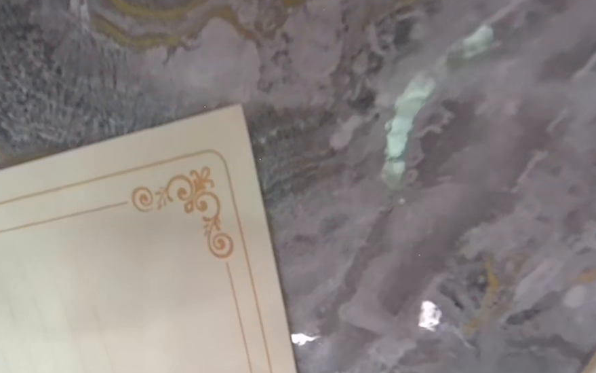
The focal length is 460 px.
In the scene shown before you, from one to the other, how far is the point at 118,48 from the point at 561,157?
94mm

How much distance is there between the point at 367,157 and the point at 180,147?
0.134 feet

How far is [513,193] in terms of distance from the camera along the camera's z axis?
0.109m

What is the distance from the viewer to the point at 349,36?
10.0cm

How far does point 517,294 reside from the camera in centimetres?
11.4

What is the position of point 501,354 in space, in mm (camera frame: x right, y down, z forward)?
(48, 39, 118)

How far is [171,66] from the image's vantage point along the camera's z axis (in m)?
0.099

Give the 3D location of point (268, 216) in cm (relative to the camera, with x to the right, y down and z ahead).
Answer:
(-0.8, 0.7, 10.7)

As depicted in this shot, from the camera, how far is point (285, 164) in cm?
10.5

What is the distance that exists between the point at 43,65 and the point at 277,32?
0.168ft

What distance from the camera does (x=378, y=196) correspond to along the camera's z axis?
0.107 metres

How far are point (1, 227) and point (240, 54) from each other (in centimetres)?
7.1

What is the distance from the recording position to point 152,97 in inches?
3.93

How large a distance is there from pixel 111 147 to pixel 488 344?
0.100 meters

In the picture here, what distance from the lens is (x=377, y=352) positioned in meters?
0.116

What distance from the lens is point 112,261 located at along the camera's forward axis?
10.7cm

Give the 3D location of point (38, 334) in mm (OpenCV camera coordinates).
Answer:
(-71, 37, 110)

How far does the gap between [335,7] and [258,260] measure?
0.052 m
